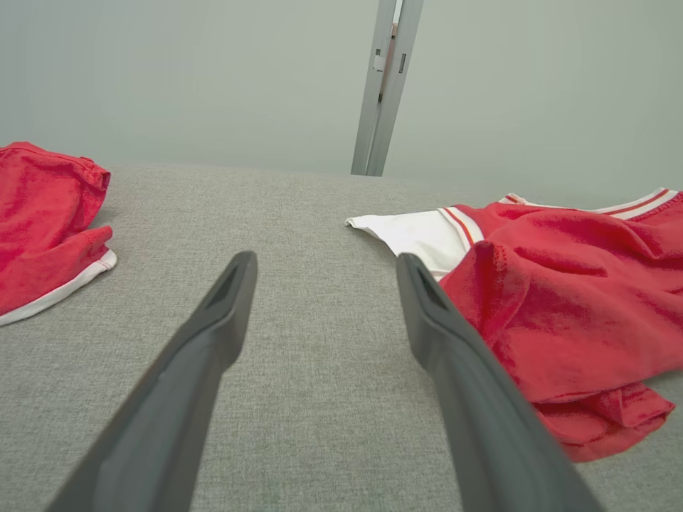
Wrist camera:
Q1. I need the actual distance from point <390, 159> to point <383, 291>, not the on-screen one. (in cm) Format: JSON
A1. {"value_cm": 58.1}

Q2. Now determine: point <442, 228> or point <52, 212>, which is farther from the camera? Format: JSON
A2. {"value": "point <442, 228>"}

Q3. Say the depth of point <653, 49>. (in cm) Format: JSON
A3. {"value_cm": 73.0}

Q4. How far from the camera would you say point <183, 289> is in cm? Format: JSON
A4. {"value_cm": 24.3}

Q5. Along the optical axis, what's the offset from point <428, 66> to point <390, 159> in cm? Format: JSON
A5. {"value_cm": 10.5}

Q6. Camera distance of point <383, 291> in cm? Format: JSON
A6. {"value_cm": 27.4}

